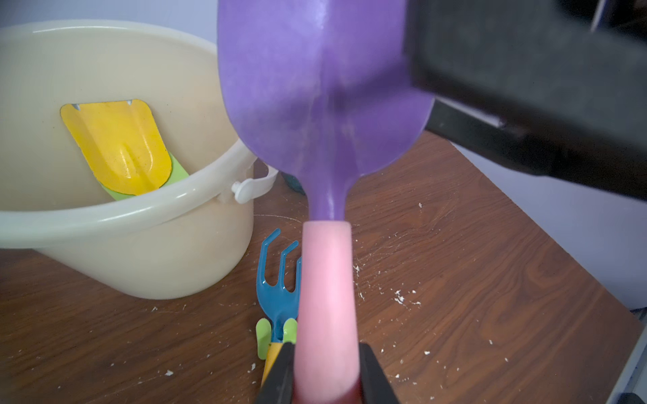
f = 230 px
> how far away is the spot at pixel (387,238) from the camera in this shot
The spot at pixel (387,238) sits about 35.8 centimetres away.
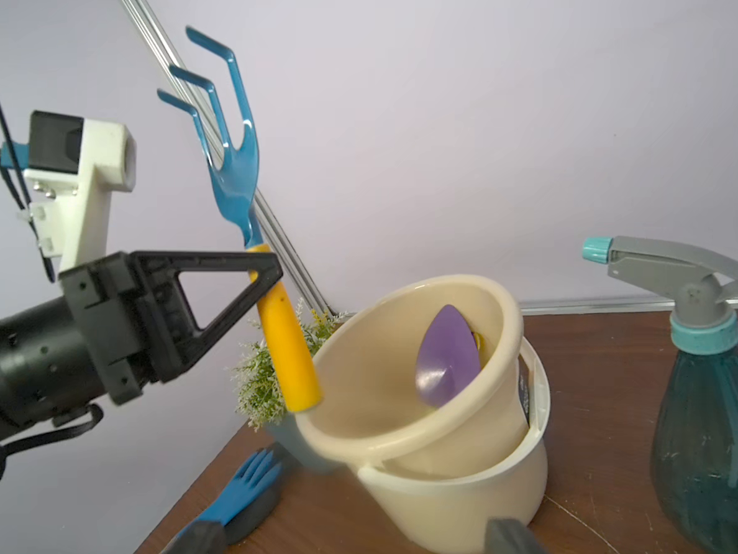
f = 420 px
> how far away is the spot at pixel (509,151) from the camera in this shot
The spot at pixel (509,151) sits about 55.4 centimetres away.
